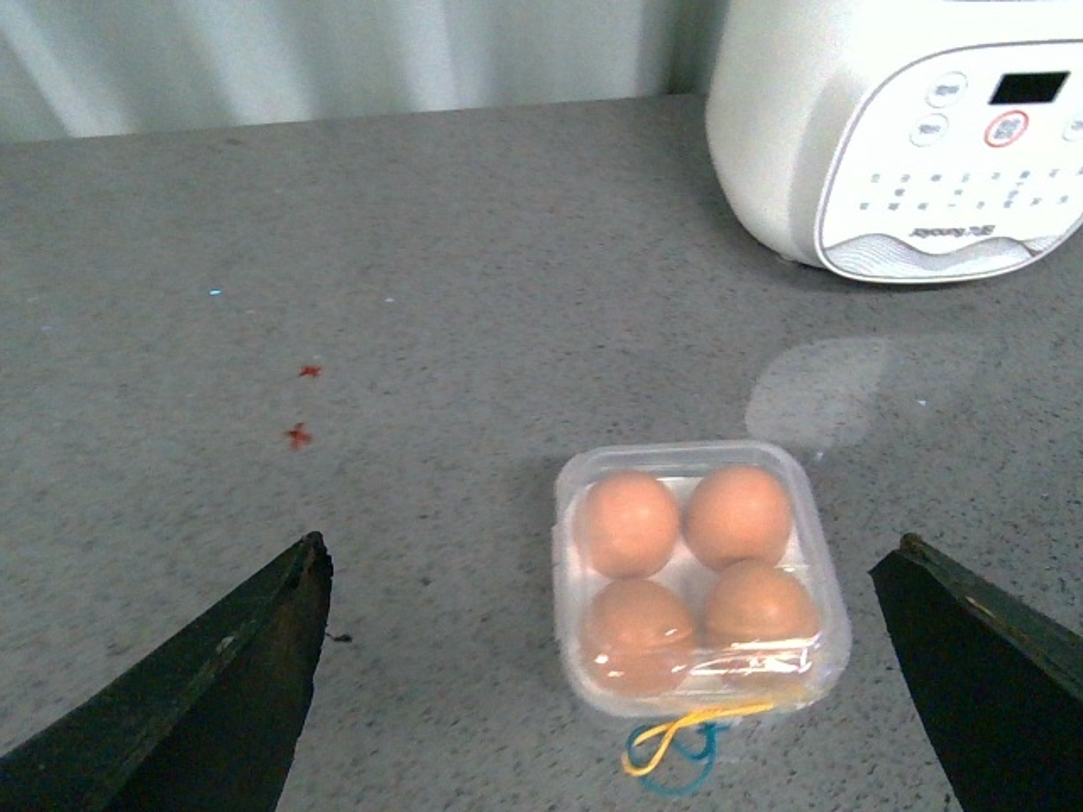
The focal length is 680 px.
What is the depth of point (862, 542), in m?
0.309
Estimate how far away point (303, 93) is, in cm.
54.7
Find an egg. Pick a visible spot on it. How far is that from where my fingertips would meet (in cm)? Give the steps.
Where the fingertips would meet: at (599, 558), depth ≈ 10.2 cm
Egg: at (738, 515), depth ≈ 25.5 cm
Forward = object depth − fingertip depth = 25.5 − 10.2 = 15.3 cm
Right of the fingertips ≈ 6.6 cm
Down from the fingertips ≈ 1.6 cm
Total distance = √(forward² + right² + down²) = √(15.3² + 6.6² + 1.6²) = 16.7 cm
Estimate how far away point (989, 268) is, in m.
0.383
